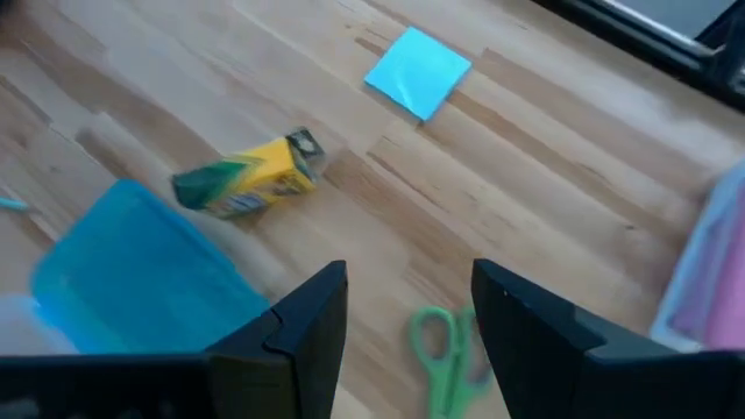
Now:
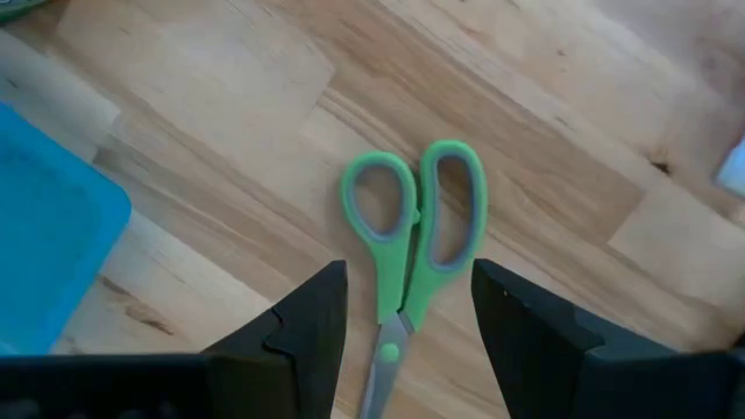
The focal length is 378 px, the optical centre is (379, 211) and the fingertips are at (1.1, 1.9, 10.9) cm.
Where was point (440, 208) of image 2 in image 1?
[473, 348]
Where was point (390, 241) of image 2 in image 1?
[439, 363]
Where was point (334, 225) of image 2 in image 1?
[405, 351]
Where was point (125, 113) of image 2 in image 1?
[286, 270]
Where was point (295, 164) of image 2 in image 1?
[383, 311]
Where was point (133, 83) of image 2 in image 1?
[295, 254]
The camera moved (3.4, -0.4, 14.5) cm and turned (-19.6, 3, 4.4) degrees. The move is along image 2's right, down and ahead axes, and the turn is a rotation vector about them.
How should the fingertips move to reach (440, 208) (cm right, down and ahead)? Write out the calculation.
Same point in image 1: (473, 348)
Lens distortion: small, but there's too little parallax to triangulate reliably
Depth ≈ 20.4 cm
Right of the camera = (x - centre x) * depth / focal length = (440 - 379) * 20.4 / 378 = 3.3 cm
Down from the camera = (y - centre y) * depth / focal length = (208 - 211) * 20.4 / 378 = -0.2 cm
Offset = (right, down, depth) - fingertips = (3.3, -0.2, 20.4) - (1.1, 1.9, 10.9) = (2.2, -2.1, 9.5) cm
If I closed now, would that point be between the fingertips? no
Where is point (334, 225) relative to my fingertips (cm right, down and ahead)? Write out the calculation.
Same point in image 1: (405, 351)
Lens distortion: small
With the camera's turn undone = (405, 351) rotated by (19.6, -3, -4.4) degrees = (389, 214)
Parallax in x = 389 - 334 = 55 px
Pixels from centre = 389 - 379 = 10 px
Depth = (focal length * move right - pixels from centre * move ahead) / parallax = (378 * 3.4 - 10 * 14.5) / 55 = (1285.2 - 145) / 55 = 1140.2 / 55 = 20.7 cm
Right of the camera = (x - centre x) * depth / focal length = (334 - 379) * 20.7 / 378 = -2.5 cm
Down from the camera = (y - centre y) * depth / focal length = (225 - 211) * 20.7 / 378 = 0.8 cm
Offset = (right, down, depth) - fingertips = (-2.5, 0.8, 20.7) - (1.1, 1.9, 10.9) = (-3.6, -1.1, 9.8) cm
If I closed now, would that point be between the fingertips? no
